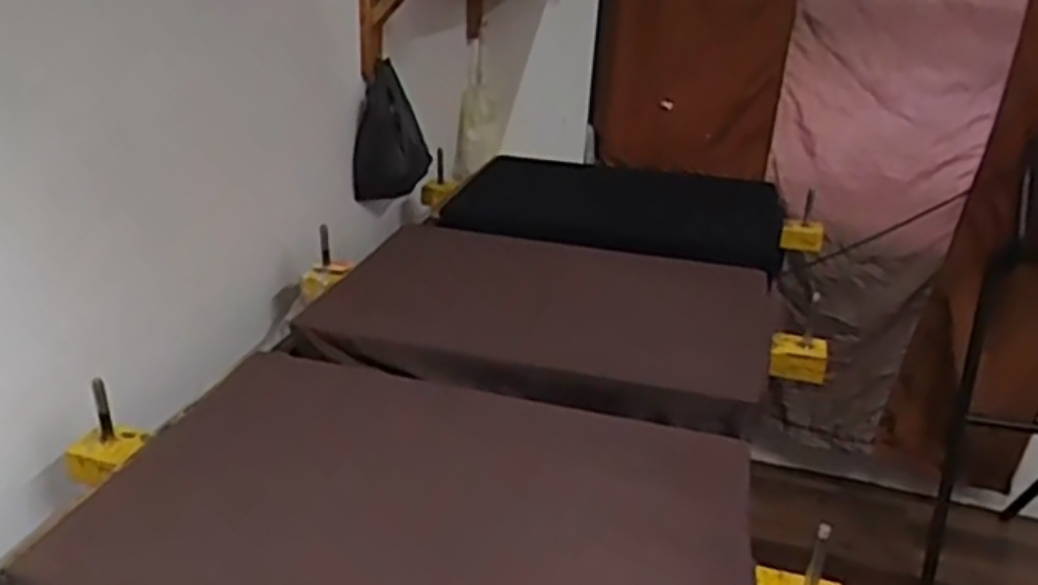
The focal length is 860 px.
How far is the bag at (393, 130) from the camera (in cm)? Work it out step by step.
Opposite edges: (387, 58), (387, 199)
Physical span ~ 25.4 cm
Apparent span = 199 - 58 = 141 px
Depth = focal length * physical span / apparent span = 860 * 25.4 / 141 = 154.9 cm
